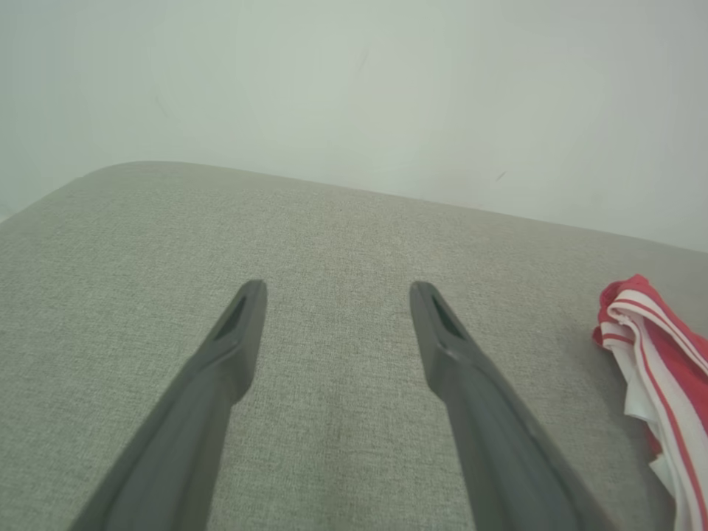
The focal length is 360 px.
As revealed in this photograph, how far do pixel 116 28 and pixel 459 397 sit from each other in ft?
2.239

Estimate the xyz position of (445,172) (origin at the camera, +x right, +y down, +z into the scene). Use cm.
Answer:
(15.4, -15.7, 62.6)

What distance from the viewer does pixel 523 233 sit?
0.404m

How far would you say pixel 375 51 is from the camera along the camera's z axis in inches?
20.86

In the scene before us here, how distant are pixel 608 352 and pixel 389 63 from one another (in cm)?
47.3

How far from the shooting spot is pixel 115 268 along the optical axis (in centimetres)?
24.8

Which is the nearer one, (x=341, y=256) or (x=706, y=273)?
(x=341, y=256)

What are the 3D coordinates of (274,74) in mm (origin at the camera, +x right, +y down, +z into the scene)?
(-120, -291, 541)

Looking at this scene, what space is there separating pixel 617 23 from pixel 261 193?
1.784 feet

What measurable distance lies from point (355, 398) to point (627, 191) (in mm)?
674

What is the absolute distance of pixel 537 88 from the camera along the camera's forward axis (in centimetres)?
55.7

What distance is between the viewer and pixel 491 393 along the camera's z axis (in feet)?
0.223

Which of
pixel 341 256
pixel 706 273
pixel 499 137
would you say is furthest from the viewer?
pixel 499 137

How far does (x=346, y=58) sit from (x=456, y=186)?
0.272 metres

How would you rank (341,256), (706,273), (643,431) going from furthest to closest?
(706,273)
(341,256)
(643,431)

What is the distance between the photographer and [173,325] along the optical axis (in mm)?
212

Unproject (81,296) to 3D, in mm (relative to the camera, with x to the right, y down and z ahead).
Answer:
(-182, 20, 221)

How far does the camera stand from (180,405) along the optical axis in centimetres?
6.5

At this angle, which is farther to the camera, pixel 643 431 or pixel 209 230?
pixel 209 230

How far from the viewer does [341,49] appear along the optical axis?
528mm

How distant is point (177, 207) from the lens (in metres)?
0.331

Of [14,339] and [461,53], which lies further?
[461,53]

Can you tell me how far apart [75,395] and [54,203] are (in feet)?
0.831
